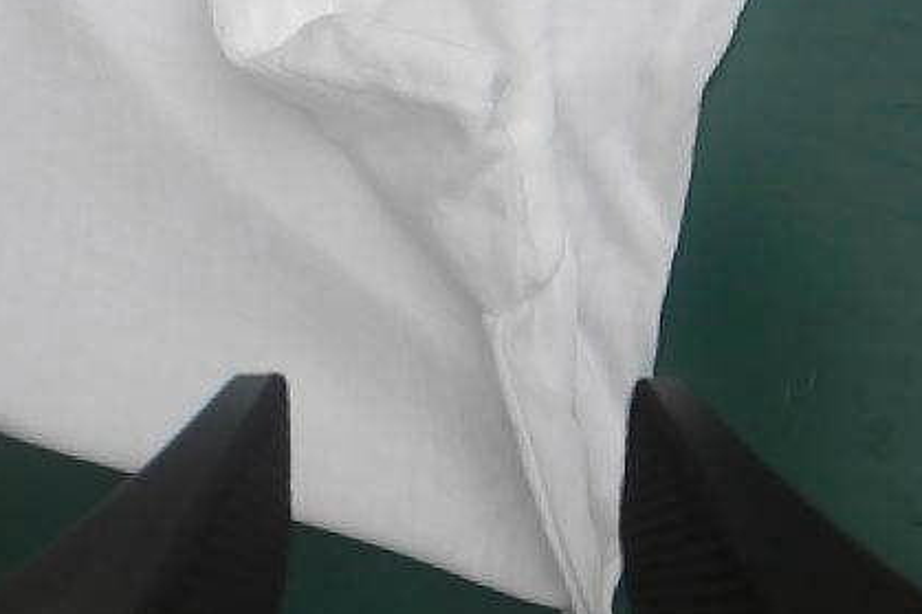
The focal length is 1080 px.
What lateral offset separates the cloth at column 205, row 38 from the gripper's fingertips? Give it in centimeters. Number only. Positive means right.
-7.0
